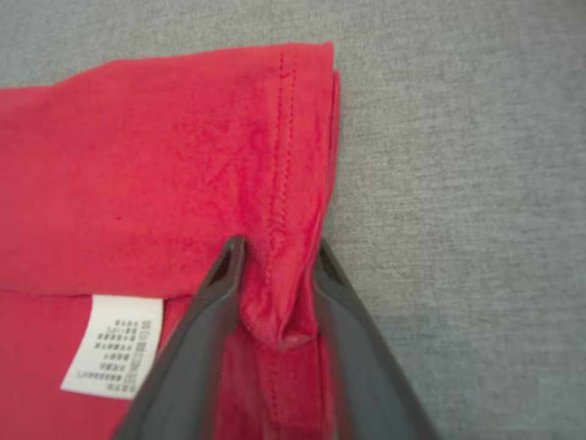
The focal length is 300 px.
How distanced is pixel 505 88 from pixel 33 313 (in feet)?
0.584

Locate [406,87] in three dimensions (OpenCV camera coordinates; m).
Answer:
(0.039, -0.046, 0.107)

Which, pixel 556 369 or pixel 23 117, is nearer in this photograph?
pixel 556 369

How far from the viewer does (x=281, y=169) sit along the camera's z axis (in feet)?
0.301

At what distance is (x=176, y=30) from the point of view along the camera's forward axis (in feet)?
0.413

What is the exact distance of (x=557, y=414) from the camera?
3.21 inches

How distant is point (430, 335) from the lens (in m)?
0.088

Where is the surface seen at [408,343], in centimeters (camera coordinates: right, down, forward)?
(3.3, 3.5, 8.8)

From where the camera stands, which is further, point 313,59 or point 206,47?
point 206,47

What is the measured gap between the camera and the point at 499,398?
8.4 cm

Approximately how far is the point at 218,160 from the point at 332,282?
55 millimetres

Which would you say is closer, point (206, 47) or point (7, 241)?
point (7, 241)

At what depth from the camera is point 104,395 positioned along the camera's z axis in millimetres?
83

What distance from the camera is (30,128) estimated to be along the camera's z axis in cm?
10.5

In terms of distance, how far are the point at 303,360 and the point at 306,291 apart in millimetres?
20

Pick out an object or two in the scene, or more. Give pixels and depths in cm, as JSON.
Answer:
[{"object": "white care label", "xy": [114, 344], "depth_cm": 8.8}]

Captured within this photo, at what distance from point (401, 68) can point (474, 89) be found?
0.024 m

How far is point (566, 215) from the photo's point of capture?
0.301ft
